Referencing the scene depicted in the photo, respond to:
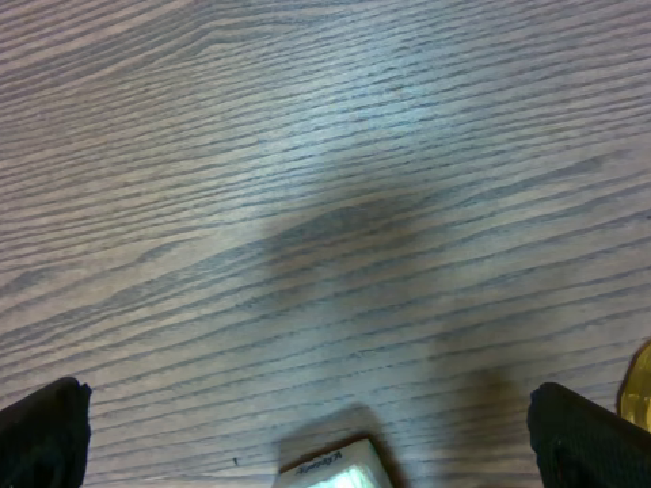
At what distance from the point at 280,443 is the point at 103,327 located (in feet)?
0.342

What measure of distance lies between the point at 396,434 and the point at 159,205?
0.506ft

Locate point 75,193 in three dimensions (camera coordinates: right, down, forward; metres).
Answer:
(-0.119, -0.024, 0.207)

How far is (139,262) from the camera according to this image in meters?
0.208

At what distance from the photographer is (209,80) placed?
19.2 cm

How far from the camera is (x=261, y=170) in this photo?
0.195 m

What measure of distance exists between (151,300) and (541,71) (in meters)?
0.199

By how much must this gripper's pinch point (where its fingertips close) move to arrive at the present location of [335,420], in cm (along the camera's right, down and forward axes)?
(0.6, 5.0, 11.4)

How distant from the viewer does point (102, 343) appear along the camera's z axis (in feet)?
0.713

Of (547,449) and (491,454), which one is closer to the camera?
(547,449)

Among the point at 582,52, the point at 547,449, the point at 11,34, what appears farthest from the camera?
the point at 11,34

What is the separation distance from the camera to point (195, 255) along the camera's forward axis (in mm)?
205

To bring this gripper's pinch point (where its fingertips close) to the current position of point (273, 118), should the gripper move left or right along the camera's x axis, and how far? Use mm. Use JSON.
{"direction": "left", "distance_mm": 21}

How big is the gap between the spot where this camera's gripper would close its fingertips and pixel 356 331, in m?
0.108

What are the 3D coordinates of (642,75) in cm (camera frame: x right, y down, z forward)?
(12.4, -6.6, 17.2)

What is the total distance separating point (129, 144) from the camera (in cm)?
20.0

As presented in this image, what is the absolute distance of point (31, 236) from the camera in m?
0.213

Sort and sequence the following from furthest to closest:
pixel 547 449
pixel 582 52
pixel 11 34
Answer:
pixel 11 34 > pixel 582 52 > pixel 547 449

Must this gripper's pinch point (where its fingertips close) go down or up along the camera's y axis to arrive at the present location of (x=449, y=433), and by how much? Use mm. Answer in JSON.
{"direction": "down", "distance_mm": 53}

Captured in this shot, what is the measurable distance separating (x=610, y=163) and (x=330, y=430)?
0.170 m

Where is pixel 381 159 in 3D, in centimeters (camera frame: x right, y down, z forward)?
(2.4, -3.6, 18.8)

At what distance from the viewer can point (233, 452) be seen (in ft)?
0.717

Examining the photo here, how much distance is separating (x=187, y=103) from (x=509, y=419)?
7.98 inches

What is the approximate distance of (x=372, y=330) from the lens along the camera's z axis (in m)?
0.200

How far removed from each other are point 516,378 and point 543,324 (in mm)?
27

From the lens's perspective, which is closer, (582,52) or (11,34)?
(582,52)
